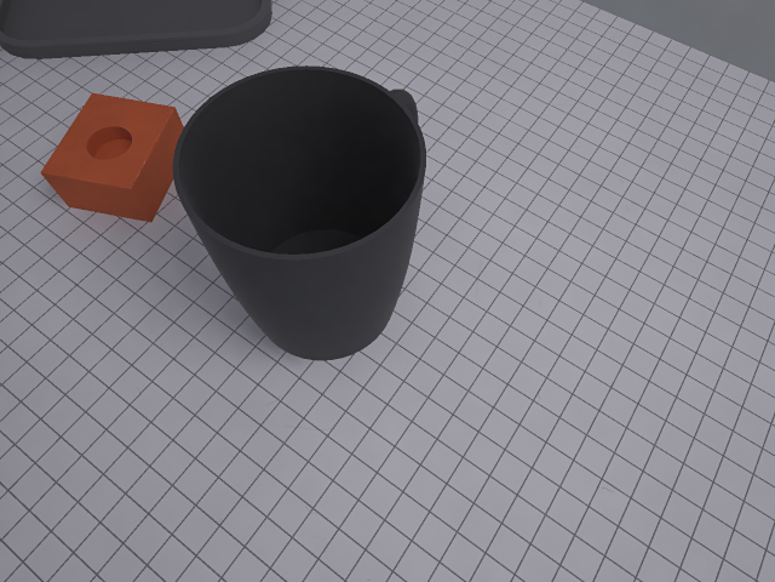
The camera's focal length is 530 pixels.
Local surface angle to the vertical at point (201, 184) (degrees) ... 1
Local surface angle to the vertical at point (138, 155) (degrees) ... 89
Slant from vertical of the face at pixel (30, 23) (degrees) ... 90
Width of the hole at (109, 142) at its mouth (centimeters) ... 2.5
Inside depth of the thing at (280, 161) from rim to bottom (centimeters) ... 10.5
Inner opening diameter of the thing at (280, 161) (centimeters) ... 8.8
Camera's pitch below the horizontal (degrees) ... 62
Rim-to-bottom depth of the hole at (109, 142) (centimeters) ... 1.0
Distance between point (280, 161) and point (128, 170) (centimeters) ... 9.7
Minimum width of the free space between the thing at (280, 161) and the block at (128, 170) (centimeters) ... 7.1
